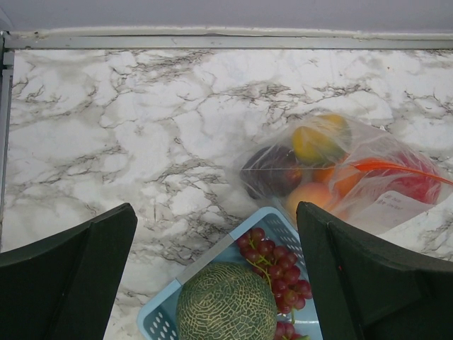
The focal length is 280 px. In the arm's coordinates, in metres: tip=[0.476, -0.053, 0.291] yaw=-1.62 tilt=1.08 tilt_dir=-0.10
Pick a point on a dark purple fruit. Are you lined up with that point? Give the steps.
Dark purple fruit: pixel (272, 170)
Spot straight below the gripper: (207, 223)
Error right in the picture ≈ 0.085 m
Error up in the picture ≈ 0.067 m
Picture right, in the arm's axes = (cos(yaw), sin(yaw)) = (cos(-1.62), sin(-1.62)) = (-0.049, -0.999)
Picture up, in the arm's axes = (-sin(yaw), cos(yaw)) = (0.999, -0.049)
Move = error right * picture right + error up * picture up = 0.085 * (-0.049, -0.999) + 0.067 * (0.999, -0.049) = (0.063, -0.088) m
Target = tip + move = (0.476, -0.053) + (0.063, -0.088) = (0.539, -0.141) m
Distance to move = sqrt(0.063^2 + (-0.088)^2) = 0.108 m
Lined up (within 0.02 m)? 0.108 >= 0.02, so no
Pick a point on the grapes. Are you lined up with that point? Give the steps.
Grapes: pixel (277, 268)
Spot straight below the gripper: (207, 223)
Error right in the picture ≈ 0.093 m
Error up in the picture ≈ -0.060 m
Picture right, in the arm's axes = (cos(yaw), sin(yaw)) = (cos(-1.62), sin(-1.62)) = (-0.049, -0.999)
Picture up, in the arm's axes = (-sin(yaw), cos(yaw)) = (0.999, -0.049)
Move = error right * picture right + error up * picture up = 0.093 * (-0.049, -0.999) + (-0.060) * (0.999, -0.049) = (-0.064, -0.090) m
Target = tip + move = (0.476, -0.053) + (-0.064, -0.090) = (0.412, -0.143) m
Distance to move = sqrt((-0.064)^2 + (-0.090)^2) = 0.110 m
Lined up (within 0.02 m)? 0.110 >= 0.02, so no
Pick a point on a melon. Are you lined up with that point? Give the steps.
Melon: pixel (226, 304)
Spot straight below the gripper: (207, 223)
Error right in the picture ≈ 0.019 m
Error up in the picture ≈ -0.086 m
Picture right, in the arm's axes = (cos(yaw), sin(yaw)) = (cos(-1.62), sin(-1.62)) = (-0.049, -0.999)
Picture up, in the arm's axes = (-sin(yaw), cos(yaw)) = (0.999, -0.049)
Move = error right * picture right + error up * picture up = 0.019 * (-0.049, -0.999) + (-0.086) * (0.999, -0.049) = (-0.087, -0.015) m
Target = tip + move = (0.476, -0.053) + (-0.087, -0.015) = (0.389, -0.068) m
Distance to move = sqrt((-0.087)^2 + (-0.015)^2) = 0.088 m
Lined up (within 0.02 m)? 0.088 >= 0.02, so no
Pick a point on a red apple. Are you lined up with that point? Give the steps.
Red apple: pixel (417, 184)
Spot straight below the gripper: (207, 223)
Error right in the picture ≈ 0.214 m
Error up in the picture ≈ 0.034 m
Picture right, in the arm's axes = (cos(yaw), sin(yaw)) = (cos(-1.62), sin(-1.62)) = (-0.049, -0.999)
Picture up, in the arm's axes = (-sin(yaw), cos(yaw)) = (0.999, -0.049)
Move = error right * picture right + error up * picture up = 0.214 * (-0.049, -0.999) + 0.034 * (0.999, -0.049) = (0.023, -0.215) m
Target = tip + move = (0.476, -0.053) + (0.023, -0.215) = (0.499, -0.268) m
Distance to move = sqrt(0.023^2 + (-0.215)^2) = 0.216 m
Lined up (within 0.02 m)? 0.216 >= 0.02, so no
